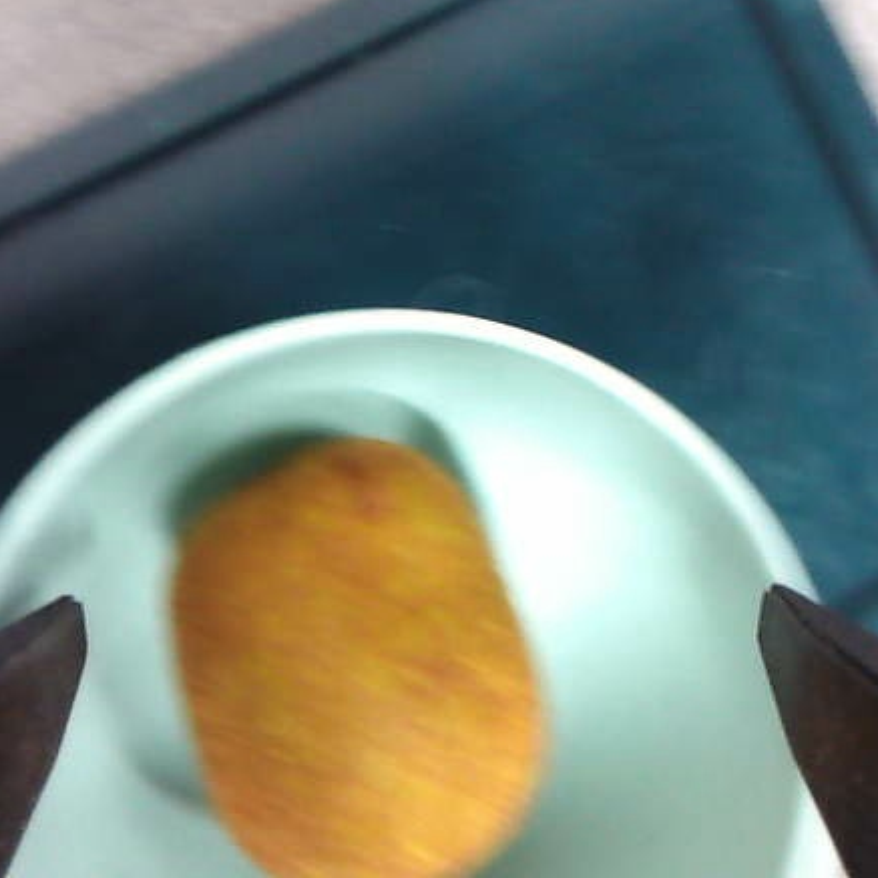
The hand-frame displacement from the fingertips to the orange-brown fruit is 12 mm left, 11 mm down and 6 mm forward.
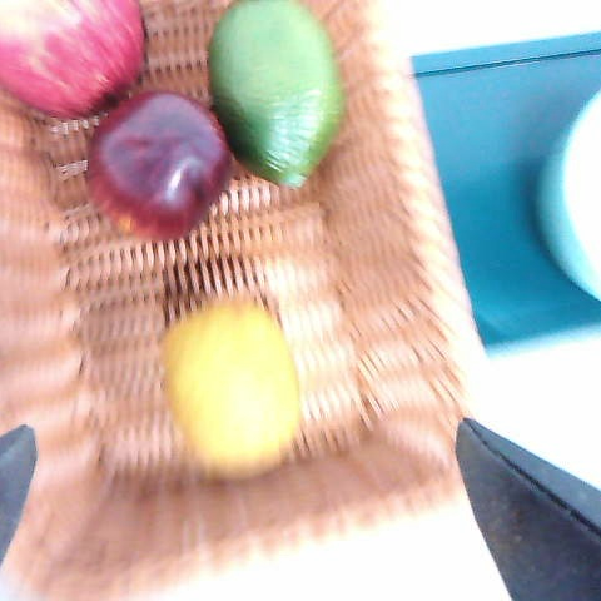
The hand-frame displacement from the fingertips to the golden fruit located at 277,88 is 10 mm right, 71 mm up and 138 mm forward.
